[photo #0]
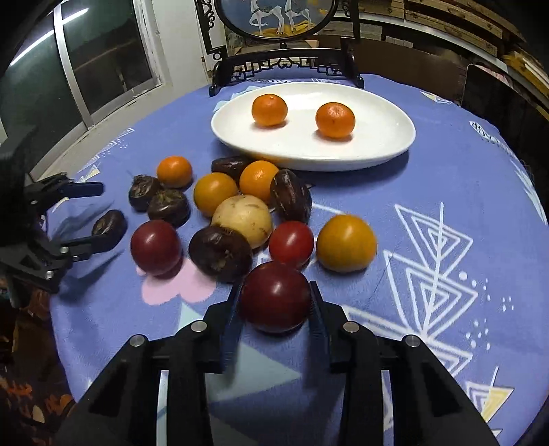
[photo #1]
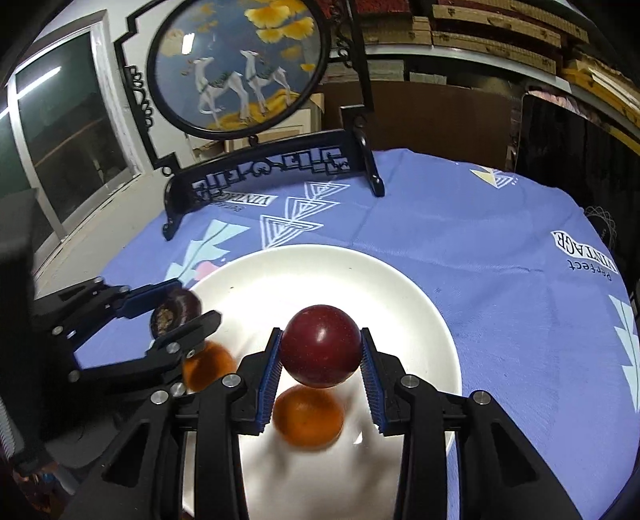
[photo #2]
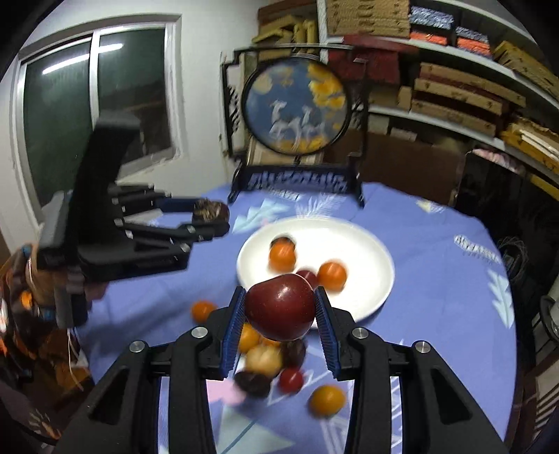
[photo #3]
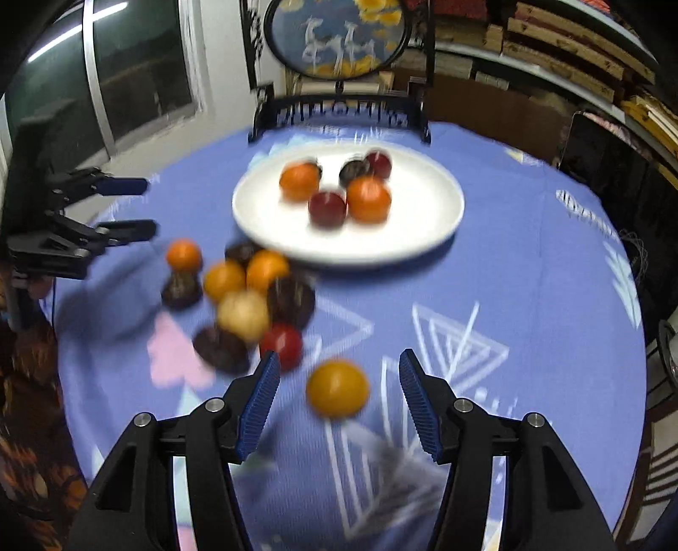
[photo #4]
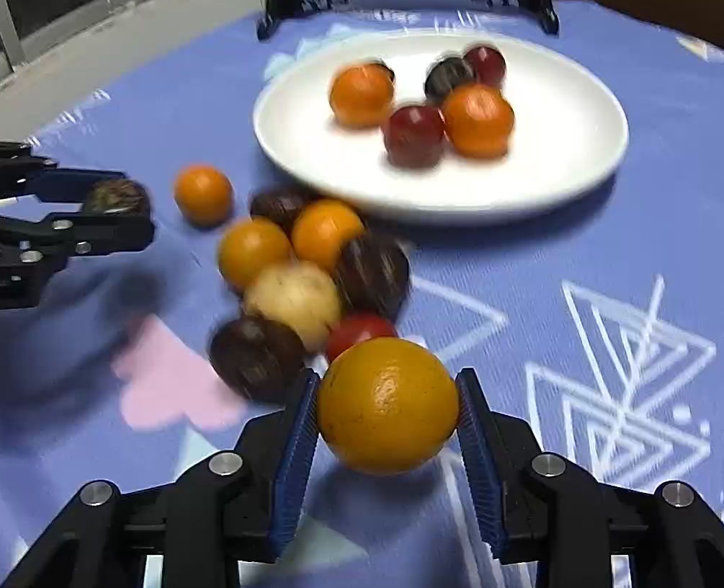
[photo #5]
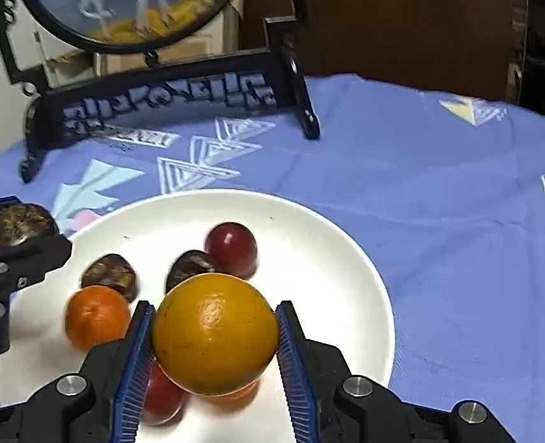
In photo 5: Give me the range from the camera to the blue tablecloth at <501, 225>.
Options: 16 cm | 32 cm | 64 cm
32 cm
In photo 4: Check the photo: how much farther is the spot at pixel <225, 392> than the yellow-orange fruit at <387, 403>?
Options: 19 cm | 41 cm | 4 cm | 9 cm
9 cm
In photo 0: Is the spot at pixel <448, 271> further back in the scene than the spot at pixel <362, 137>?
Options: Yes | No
No
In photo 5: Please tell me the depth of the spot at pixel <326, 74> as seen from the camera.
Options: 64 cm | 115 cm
115 cm
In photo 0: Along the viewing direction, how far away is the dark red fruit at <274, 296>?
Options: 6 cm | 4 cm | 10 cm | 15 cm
10 cm
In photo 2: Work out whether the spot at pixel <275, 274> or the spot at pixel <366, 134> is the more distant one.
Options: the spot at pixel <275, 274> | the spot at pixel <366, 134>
the spot at pixel <366, 134>
